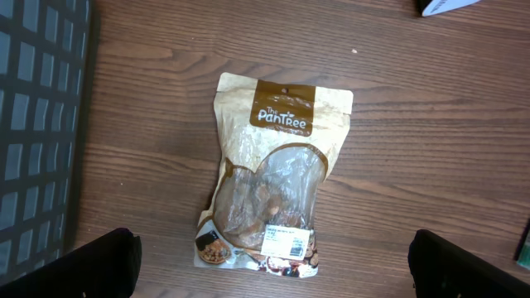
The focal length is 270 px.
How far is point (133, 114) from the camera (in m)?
0.317
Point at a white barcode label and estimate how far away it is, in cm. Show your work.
Location: (286, 240)
Edges: (264, 239), (307, 245)
Span in pixels = sqrt((307 - 264)**2 + (245 - 239)**2) = 43 px
True span ~ 4.8 cm
Distance = focal length * true span / span in pixels = 270 * 4.8 / 43 = 30.1 cm
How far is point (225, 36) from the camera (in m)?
0.322
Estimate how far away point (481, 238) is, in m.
0.348
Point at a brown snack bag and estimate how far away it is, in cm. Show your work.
Location: (284, 121)
Edges: (260, 270), (285, 85)
Span in pixels = sqrt((285 - 260)**2 + (270 - 85)**2) = 187 px
True span ~ 21.6 cm
Distance = focal length * true span / span in pixels = 270 * 21.6 / 187 = 31.2 cm
